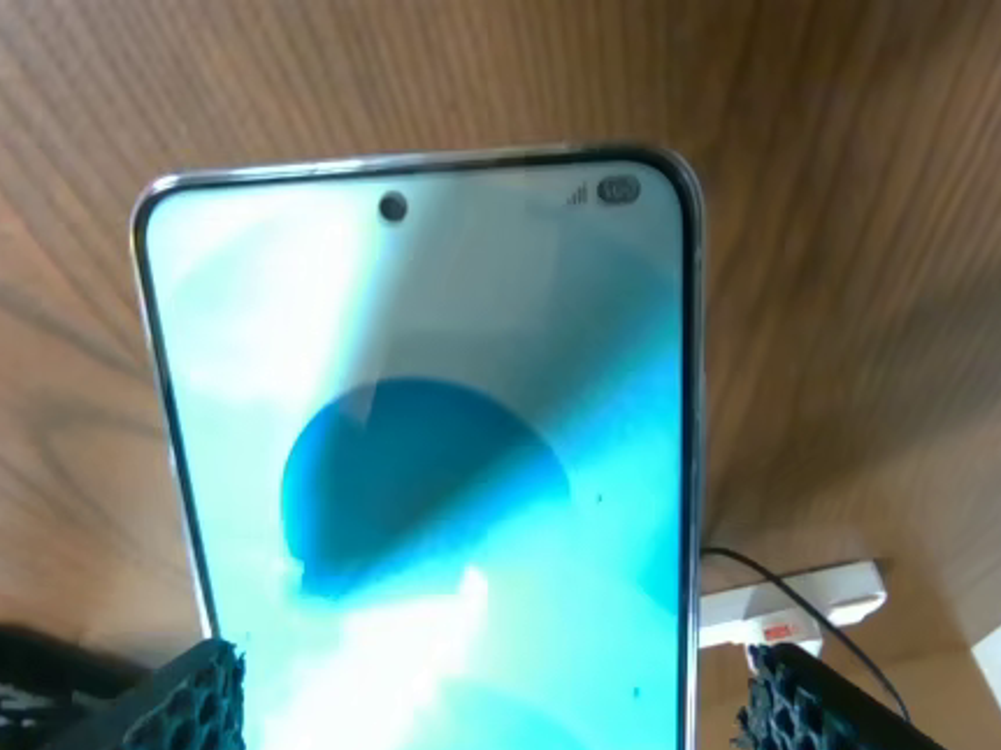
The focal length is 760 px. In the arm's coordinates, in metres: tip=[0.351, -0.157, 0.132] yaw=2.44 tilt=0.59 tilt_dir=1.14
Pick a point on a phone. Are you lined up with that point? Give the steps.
Phone: pixel (430, 419)
Spot straight below the gripper: (475, 622)
Gap right in the picture: about -0.003 m
Gap up in the picture: about 0.020 m
Picture right, in the arm's axes = (cos(yaw), sin(yaw)) = (cos(2.44), sin(2.44)) = (-0.764, 0.645)
Picture up, in the arm's axes = (-sin(yaw), cos(yaw)) = (-0.645, -0.764)
Move = gap right * picture right + gap up * picture up = -0.003 * (-0.764, 0.645) + 0.020 * (-0.645, -0.764) = (-0.011, -0.017) m
Goal = tip + move = (0.351, -0.157) + (-0.011, -0.017) = (0.340, -0.174) m
Length of the move = sqrt((-0.011)^2 + (-0.017)^2) = 0.02025 m
Lined up (within 0.02 m)? 0.02025 >= 0.02, so no
